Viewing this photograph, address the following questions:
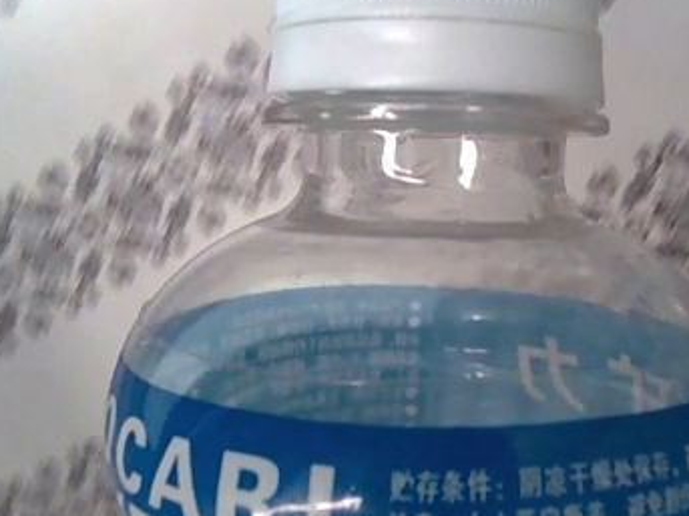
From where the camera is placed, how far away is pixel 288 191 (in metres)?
0.402

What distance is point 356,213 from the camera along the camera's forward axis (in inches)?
3.13

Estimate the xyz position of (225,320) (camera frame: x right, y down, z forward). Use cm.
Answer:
(-1.0, 0.6, 7.1)

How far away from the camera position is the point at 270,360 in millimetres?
64

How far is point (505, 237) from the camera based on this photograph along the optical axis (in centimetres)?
7.5

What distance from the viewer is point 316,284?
0.072 m

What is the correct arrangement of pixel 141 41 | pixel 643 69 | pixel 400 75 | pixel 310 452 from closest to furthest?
pixel 310 452, pixel 400 75, pixel 643 69, pixel 141 41

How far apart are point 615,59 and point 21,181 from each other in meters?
0.299

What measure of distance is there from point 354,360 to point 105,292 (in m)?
0.395

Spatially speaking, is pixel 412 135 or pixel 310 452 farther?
pixel 412 135

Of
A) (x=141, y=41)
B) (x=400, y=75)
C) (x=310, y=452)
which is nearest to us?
(x=310, y=452)

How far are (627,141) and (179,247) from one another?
23.0 cm

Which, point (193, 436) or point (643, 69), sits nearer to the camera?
point (193, 436)

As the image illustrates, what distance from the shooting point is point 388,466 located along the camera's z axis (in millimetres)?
54

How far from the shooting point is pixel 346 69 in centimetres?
7.8

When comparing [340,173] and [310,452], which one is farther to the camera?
[340,173]

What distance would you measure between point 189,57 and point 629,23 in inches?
8.00

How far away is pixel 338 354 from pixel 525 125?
0.032m

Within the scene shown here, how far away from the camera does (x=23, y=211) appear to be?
0.429 metres

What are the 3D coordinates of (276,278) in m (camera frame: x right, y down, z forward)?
(-0.006, 0.002, 0.074)

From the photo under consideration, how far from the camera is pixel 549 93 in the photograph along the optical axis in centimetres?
7.7

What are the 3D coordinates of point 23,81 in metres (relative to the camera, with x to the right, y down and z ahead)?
(-0.154, -0.084, 0.407)
